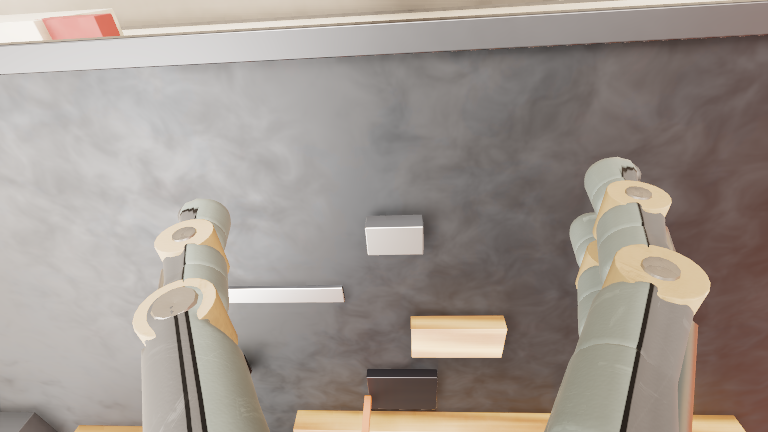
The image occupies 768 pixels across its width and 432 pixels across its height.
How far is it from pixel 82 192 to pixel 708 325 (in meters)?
1.012

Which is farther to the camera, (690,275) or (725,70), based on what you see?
(725,70)

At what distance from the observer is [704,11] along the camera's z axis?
343 mm

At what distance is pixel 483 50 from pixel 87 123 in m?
0.486

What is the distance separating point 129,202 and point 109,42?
229mm

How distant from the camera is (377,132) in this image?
0.446 metres

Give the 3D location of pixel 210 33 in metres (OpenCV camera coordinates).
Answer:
(-0.178, -0.187, 0.372)

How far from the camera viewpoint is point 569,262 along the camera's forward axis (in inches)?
21.76

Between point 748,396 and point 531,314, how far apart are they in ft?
1.758

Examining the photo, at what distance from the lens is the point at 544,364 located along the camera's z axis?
27.64 inches

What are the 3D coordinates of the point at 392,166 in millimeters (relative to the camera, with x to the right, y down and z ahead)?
(11, -64, 472)

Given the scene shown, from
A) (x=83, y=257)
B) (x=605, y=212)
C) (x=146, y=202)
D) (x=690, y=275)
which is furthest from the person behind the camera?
(x=83, y=257)

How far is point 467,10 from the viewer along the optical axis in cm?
100.1

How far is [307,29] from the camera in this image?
366 mm

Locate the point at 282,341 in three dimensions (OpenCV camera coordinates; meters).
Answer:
(-0.194, 0.240, 0.694)

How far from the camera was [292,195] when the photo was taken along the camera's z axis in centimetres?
50.4

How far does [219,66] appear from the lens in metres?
0.409

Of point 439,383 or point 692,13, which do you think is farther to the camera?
point 439,383

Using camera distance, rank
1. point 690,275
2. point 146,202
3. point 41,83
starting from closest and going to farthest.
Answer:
point 690,275, point 41,83, point 146,202

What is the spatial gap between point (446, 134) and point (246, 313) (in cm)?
47.2

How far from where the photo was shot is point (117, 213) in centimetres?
53.4

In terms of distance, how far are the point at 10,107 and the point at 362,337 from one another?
0.599 m

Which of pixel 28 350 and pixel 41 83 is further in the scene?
pixel 28 350
